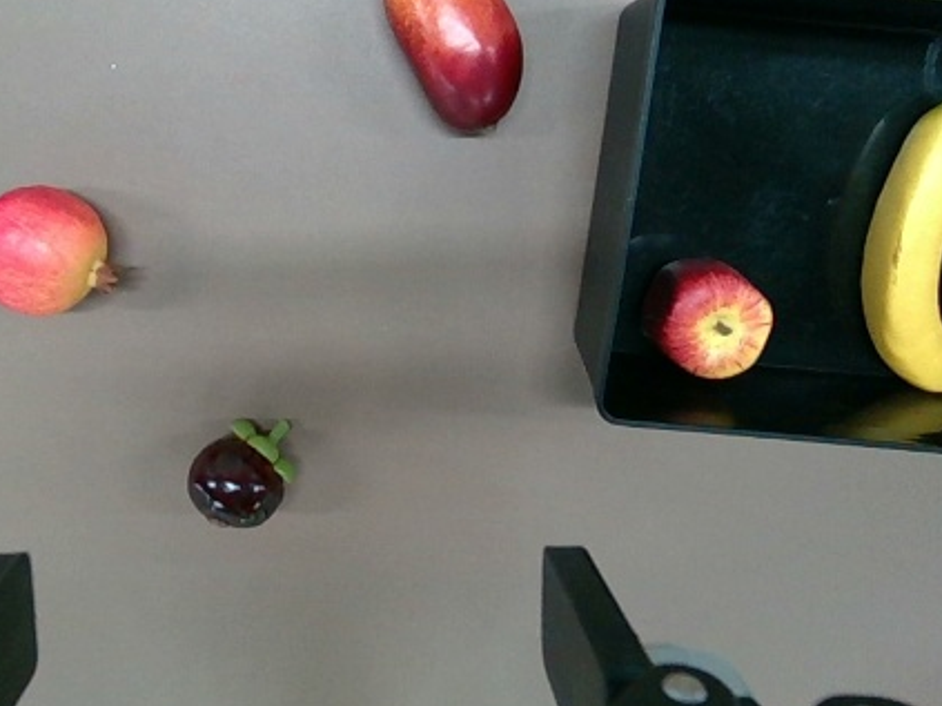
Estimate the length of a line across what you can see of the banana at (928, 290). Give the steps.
Physical span: about 16.6 cm
Edges: (917, 124), (935, 391)
Span in pixels = sqrt((935 - 917)^2 + (391 - 124)^2) = 268 px
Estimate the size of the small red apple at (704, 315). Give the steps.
Physical span: about 7.2 cm
Edges: (652, 281), (760, 352)
Span in pixels = sqrt((760 - 652)^2 + (352 - 281)^2) = 129 px
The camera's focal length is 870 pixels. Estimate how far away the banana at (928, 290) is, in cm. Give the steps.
Distance = focal length * physical span / span in pixels = 870 * 16.6 / 268 = 53.9 cm
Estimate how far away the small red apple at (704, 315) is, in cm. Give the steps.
Distance = focal length * physical span / span in pixels = 870 * 7.2 / 129 = 48.6 cm
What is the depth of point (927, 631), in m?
0.599
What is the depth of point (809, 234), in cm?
54.4
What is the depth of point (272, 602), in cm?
60.6
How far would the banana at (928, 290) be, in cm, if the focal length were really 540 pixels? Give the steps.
Distance = focal length * physical span / span in pixels = 540 * 16.6 / 268 = 33.4 cm
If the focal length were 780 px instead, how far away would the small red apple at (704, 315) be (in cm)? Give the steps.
Distance = focal length * physical span / span in pixels = 780 * 7.2 / 129 = 43.5 cm
